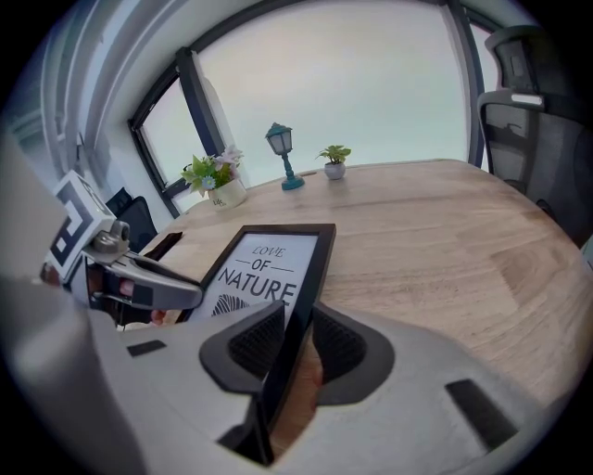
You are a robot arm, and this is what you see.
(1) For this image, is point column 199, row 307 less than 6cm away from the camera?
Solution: No.
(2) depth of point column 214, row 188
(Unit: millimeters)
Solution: 377mm.
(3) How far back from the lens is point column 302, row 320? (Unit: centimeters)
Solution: 11cm.
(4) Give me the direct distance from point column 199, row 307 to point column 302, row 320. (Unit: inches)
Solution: 5in.
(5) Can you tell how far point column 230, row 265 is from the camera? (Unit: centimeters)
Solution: 16cm.
